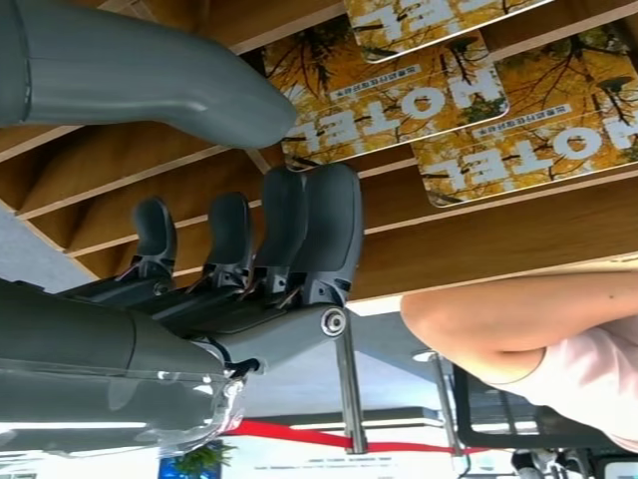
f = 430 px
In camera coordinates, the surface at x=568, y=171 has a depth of 10 centimeters.
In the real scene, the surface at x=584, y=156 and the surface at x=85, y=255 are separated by 15 centimeters, point to point.
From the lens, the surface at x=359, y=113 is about 10 centimeters away.
